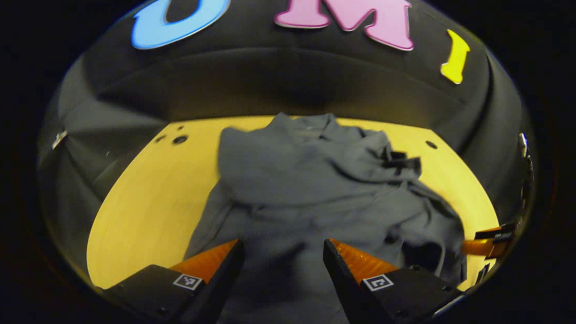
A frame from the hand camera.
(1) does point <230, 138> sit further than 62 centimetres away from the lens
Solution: No
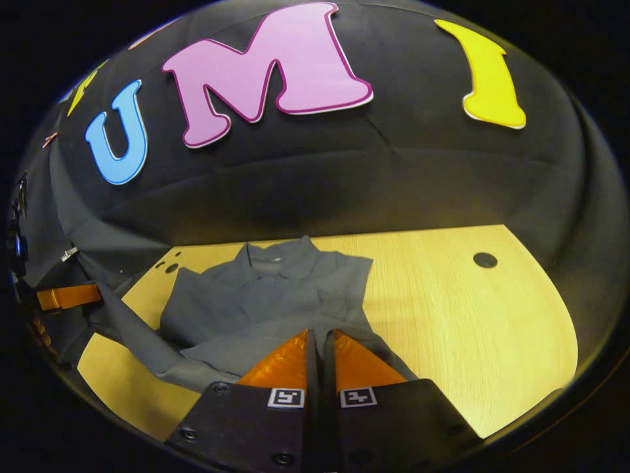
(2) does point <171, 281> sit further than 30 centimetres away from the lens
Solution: Yes
